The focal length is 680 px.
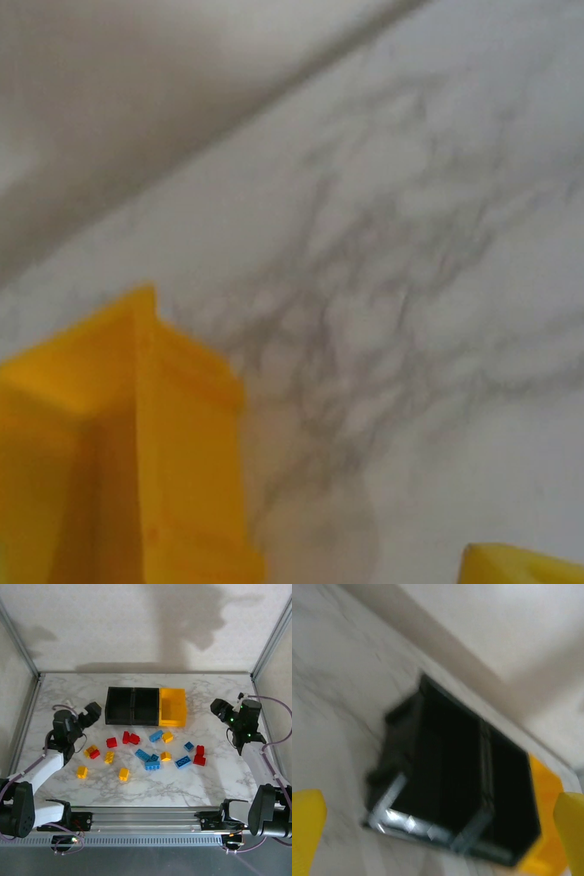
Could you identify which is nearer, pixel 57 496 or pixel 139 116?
pixel 57 496

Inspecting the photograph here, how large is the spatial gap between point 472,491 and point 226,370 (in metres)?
0.140

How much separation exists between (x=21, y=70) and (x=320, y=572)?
13.99 inches

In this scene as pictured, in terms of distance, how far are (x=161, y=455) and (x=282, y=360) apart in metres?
0.102

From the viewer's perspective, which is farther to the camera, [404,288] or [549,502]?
[404,288]

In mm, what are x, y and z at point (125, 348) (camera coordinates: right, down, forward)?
(-89, 30, 354)

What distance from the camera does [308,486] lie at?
31.6cm

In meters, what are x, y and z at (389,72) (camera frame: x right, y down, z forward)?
(0.058, -0.132, 0.418)

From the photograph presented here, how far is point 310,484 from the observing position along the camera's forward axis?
31.5 centimetres

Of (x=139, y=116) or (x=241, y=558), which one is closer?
(x=241, y=558)

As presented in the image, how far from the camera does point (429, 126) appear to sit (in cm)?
38.0

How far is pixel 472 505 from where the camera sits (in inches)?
10.75

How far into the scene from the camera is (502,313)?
1.001ft

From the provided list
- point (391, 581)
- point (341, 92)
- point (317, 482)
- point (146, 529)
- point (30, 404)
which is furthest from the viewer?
point (341, 92)

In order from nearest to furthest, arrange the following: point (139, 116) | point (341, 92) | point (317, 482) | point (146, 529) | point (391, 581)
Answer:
point (146, 529) → point (391, 581) → point (317, 482) → point (341, 92) → point (139, 116)

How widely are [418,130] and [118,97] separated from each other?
21.1cm

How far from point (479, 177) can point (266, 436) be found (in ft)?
0.546

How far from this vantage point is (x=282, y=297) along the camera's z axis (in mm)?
380

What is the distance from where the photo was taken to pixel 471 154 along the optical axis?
1.167 ft

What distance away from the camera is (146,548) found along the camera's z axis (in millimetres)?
251

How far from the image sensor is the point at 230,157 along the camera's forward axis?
466 mm

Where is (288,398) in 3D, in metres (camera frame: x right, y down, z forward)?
(-0.003, 0.054, 0.345)

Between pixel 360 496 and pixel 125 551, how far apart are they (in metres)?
0.136
